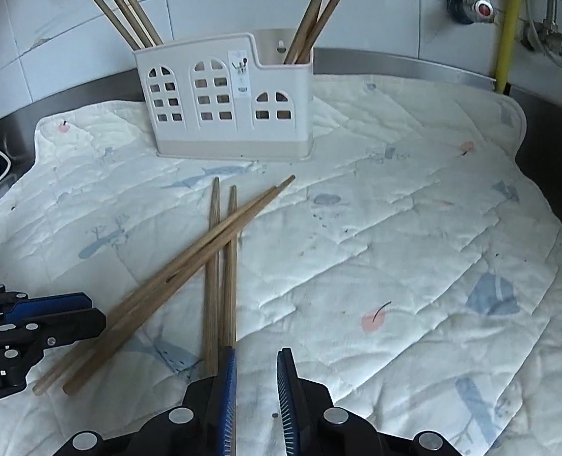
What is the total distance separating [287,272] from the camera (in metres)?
0.205

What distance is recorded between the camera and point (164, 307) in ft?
0.600

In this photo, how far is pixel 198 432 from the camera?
6.3 centimetres

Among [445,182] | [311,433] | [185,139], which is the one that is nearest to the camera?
[311,433]

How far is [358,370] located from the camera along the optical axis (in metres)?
0.147

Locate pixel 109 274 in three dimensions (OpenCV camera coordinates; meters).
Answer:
(-0.129, 0.031, 0.209)

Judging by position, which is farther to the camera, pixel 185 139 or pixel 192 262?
pixel 185 139

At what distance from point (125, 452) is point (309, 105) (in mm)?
320

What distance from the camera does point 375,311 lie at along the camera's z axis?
176 millimetres

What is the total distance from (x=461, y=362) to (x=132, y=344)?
7.59 inches

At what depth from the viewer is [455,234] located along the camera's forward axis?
0.762 ft

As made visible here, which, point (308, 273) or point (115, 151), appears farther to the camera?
point (115, 151)

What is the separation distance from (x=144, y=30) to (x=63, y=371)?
1.080 feet

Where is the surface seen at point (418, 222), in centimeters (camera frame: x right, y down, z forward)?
(11.5, -0.8, 24.5)

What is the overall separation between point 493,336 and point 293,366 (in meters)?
0.140

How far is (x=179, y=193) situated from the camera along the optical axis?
29.3 centimetres

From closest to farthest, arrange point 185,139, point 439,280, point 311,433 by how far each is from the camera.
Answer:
point 311,433 < point 439,280 < point 185,139

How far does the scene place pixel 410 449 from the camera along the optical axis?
60 millimetres

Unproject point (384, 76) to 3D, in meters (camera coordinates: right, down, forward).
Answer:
(0.130, -0.192, 0.342)

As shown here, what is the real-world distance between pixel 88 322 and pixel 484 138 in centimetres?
47.9

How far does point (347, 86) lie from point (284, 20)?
0.400 ft

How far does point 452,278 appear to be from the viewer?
195mm

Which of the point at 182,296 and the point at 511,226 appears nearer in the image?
the point at 182,296
